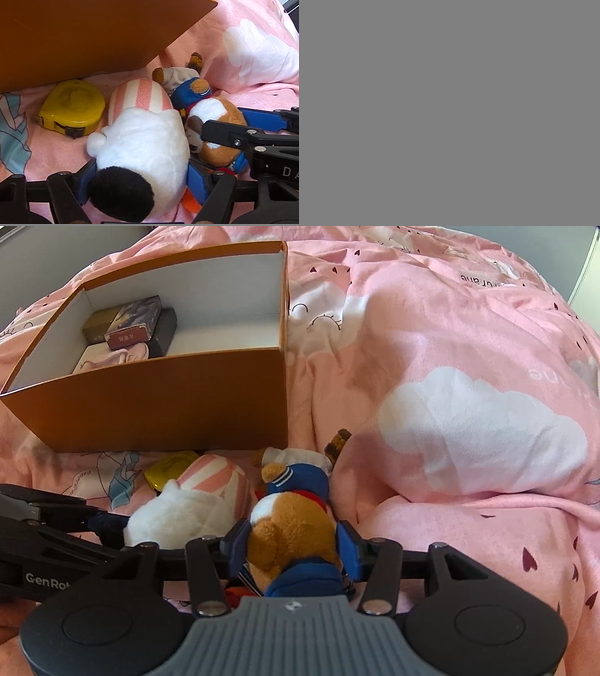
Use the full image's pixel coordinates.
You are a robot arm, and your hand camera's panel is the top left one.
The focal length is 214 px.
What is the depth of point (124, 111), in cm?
15.0
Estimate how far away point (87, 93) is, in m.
0.186
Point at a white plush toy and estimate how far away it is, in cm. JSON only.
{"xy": [144, 150], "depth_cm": 12.4}
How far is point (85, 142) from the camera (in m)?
0.172
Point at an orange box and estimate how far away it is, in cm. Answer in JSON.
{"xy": [41, 33], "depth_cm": 11.0}
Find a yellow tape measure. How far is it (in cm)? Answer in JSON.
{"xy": [73, 107], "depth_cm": 17.2}
